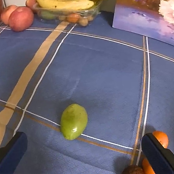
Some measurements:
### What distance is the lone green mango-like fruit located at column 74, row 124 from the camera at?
179 millimetres.

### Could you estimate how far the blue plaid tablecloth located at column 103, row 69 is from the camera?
261 millimetres.

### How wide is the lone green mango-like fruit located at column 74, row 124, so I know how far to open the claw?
37 millimetres.

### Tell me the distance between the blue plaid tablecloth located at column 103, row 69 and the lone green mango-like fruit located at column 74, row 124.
130 millimetres.

